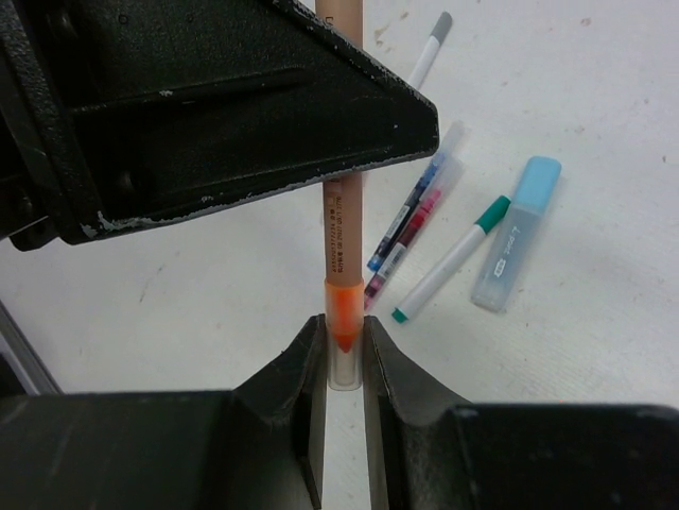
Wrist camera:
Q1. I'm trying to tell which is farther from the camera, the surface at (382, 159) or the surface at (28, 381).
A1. The farther one is the surface at (28, 381).

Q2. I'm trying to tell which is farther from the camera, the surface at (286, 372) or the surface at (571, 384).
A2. The farther one is the surface at (571, 384).

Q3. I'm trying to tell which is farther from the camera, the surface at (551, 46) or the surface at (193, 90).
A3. The farther one is the surface at (551, 46).

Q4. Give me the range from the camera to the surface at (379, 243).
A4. Around 13.3 inches.

